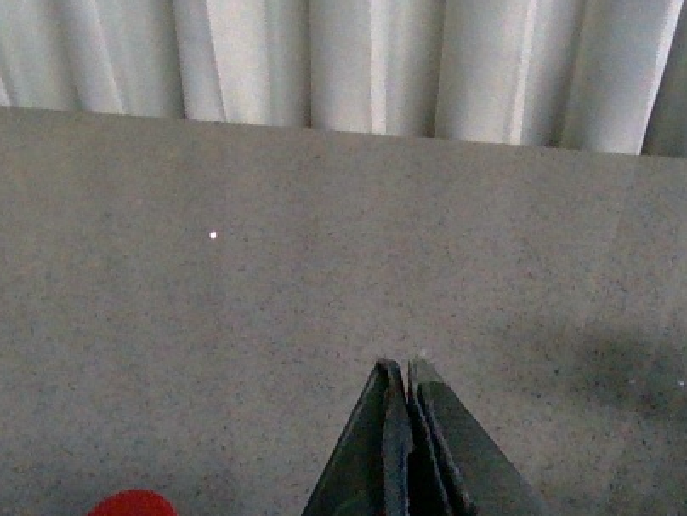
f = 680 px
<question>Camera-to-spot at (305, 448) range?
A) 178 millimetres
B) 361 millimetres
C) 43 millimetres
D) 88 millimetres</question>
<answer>B) 361 millimetres</answer>
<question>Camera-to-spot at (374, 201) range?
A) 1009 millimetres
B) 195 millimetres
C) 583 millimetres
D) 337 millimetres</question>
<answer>C) 583 millimetres</answer>
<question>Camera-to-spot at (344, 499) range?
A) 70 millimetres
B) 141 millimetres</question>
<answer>A) 70 millimetres</answer>
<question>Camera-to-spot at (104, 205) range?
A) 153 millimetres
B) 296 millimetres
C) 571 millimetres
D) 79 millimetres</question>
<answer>C) 571 millimetres</answer>
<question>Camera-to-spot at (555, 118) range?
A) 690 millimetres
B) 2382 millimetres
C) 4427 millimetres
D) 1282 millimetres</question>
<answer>A) 690 millimetres</answer>
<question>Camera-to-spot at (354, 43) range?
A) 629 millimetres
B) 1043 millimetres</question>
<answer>A) 629 millimetres</answer>
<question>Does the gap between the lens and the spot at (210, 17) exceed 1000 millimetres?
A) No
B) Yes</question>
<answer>A) No</answer>
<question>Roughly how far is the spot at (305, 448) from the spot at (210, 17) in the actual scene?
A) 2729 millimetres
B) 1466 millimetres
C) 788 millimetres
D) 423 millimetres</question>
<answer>D) 423 millimetres</answer>
